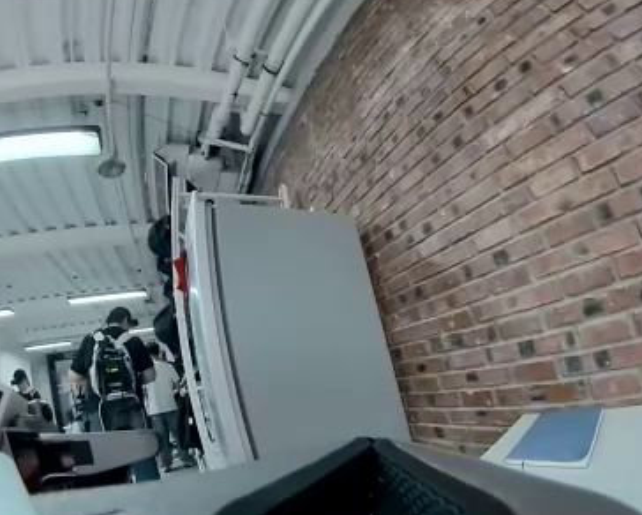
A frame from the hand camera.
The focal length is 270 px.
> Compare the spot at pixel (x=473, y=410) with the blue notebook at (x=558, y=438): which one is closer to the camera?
blue notebook at (x=558, y=438)
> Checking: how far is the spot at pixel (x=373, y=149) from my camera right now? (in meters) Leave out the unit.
1.013
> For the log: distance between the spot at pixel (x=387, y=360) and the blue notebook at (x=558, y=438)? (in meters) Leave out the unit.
0.558
